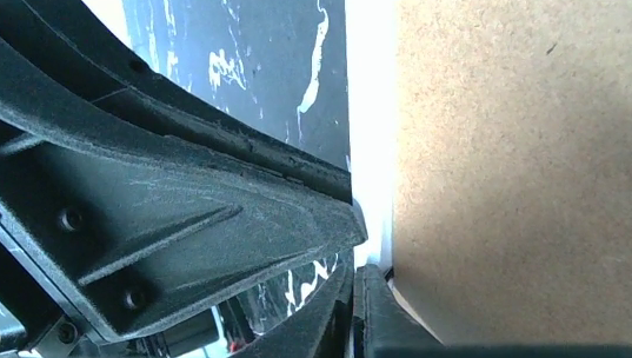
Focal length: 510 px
**Order the spot at pixel (411, 54) and the spot at pixel (545, 54) by distance to the camera: which is closest?**
The spot at pixel (545, 54).

**How far away does the spot at pixel (394, 279) sit from the point where this was shot?**
14.8 cm.

**am i right that the spot at pixel (456, 8) is further from camera than the spot at pixel (5, 114)
Yes or no?**
No.

**What's the depth of the spot at pixel (524, 99) in this frame?**
9.0 cm.

**In this picture, how far from the camera is the spot at pixel (504, 45)?**
9.1 cm.

**distance from the spot at pixel (524, 99) to the spot at pixel (5, 114)?**
11.4 cm.

